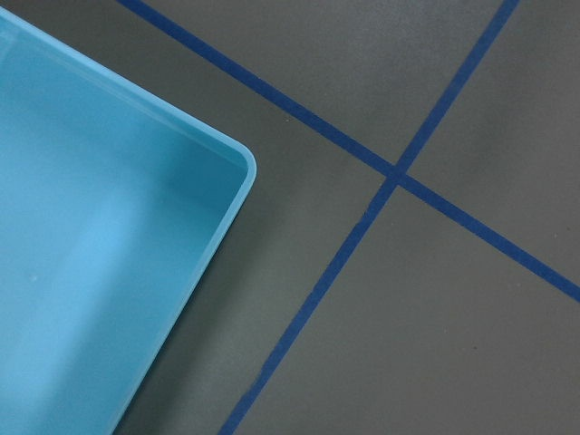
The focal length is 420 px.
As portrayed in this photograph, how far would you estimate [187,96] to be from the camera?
320 millimetres

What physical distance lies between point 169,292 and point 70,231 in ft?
0.291

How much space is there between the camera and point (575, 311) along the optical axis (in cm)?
32.7

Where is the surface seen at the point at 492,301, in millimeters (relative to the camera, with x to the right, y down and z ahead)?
(158, 67, 326)

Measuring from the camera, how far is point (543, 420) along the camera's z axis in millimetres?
329

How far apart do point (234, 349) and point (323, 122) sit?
0.189m

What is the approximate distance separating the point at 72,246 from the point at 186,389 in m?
0.141

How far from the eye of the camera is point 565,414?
1.081ft

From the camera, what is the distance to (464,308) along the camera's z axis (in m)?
0.326

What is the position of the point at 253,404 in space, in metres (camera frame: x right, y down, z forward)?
(-0.029, 0.148, 0.328)

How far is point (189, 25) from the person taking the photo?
0.318 m

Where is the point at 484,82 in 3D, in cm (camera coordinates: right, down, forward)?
(14.9, -10.2, 32.0)

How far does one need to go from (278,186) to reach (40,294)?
20.2 centimetres

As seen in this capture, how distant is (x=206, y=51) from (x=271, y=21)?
55 millimetres

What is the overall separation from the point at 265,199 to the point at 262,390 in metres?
0.149

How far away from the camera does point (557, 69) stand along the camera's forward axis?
1.048 ft

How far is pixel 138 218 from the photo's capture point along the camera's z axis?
1.049 feet

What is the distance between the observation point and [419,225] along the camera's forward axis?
0.324 m
